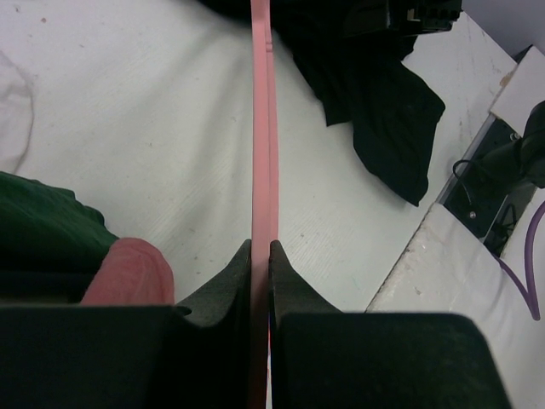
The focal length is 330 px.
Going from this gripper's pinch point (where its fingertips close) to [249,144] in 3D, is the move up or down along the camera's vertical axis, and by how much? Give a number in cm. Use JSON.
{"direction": "up", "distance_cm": 10.0}

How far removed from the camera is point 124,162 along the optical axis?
13.89 inches

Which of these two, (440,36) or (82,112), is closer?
(82,112)

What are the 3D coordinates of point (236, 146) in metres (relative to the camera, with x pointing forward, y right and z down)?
(0.394, -0.049, -0.072)

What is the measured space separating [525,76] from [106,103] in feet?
2.170

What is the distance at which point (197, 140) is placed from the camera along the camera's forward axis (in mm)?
382

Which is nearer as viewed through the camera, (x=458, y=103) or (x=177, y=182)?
(x=177, y=182)

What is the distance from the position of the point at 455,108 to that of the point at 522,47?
24.0 cm

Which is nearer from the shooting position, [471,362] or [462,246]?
[471,362]

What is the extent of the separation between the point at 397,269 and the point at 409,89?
0.255m

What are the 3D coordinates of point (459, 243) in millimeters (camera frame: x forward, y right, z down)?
(446, 246, 49)

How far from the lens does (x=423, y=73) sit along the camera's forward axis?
20.12 inches

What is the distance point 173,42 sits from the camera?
0.403 meters

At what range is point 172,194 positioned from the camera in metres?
0.359

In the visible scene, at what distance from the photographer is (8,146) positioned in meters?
0.320

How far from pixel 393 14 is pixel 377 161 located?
159 mm

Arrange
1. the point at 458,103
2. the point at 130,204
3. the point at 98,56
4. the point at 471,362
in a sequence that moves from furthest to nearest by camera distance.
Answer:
1. the point at 458,103
2. the point at 98,56
3. the point at 130,204
4. the point at 471,362

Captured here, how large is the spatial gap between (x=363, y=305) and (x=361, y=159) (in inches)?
7.04

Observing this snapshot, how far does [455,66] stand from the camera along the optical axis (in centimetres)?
53.7

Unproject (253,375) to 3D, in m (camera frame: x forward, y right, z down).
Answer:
(0.107, -0.008, 0.055)

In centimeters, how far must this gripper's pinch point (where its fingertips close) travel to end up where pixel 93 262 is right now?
9.5

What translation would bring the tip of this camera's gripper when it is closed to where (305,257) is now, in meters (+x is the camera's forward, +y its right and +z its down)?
(0.236, 0.040, 0.034)

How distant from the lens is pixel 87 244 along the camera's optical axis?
18.1 cm

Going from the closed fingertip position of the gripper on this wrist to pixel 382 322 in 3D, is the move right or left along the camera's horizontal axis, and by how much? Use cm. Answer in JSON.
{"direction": "right", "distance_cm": 1.9}

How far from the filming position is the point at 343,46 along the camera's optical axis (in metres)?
0.389

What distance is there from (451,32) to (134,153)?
0.545 metres

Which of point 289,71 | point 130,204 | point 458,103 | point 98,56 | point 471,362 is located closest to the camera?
point 471,362
